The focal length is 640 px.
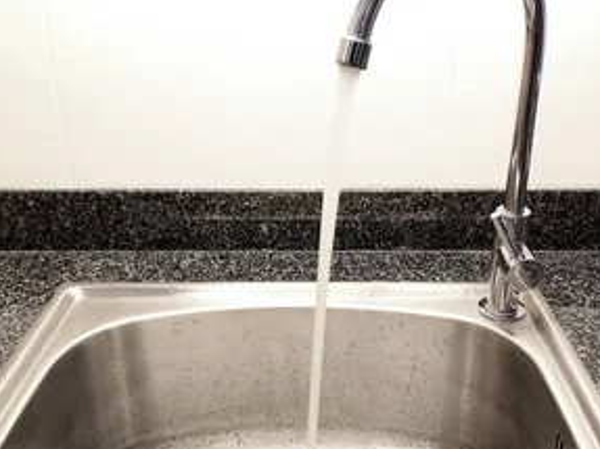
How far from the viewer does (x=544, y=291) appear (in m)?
0.86

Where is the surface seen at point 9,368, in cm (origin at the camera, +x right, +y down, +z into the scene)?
(-32, 16, 69)

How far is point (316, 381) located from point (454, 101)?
0.44m

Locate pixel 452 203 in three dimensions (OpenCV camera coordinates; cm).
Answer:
(22, -3, 94)

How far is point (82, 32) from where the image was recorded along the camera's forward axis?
2.82 feet

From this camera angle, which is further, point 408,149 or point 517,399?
point 408,149

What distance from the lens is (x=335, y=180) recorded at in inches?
23.8

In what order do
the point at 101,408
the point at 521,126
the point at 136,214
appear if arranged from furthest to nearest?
the point at 136,214 > the point at 101,408 > the point at 521,126

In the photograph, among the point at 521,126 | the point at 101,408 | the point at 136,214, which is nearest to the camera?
the point at 521,126

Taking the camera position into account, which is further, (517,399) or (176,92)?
(176,92)

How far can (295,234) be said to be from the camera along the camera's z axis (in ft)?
3.13

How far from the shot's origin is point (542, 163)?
0.93m

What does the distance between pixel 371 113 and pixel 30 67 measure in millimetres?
459

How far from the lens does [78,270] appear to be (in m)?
0.92

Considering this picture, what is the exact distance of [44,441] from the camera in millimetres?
685

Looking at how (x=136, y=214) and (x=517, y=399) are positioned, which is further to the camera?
(x=136, y=214)

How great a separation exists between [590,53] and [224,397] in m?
0.66

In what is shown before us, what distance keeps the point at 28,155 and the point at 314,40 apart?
0.43 metres

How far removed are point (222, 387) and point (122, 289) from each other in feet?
0.62

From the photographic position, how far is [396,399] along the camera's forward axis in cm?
85

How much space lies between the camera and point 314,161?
92 cm

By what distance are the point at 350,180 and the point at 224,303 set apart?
26 cm

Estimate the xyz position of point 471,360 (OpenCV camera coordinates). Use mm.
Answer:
(215, 172, 801)
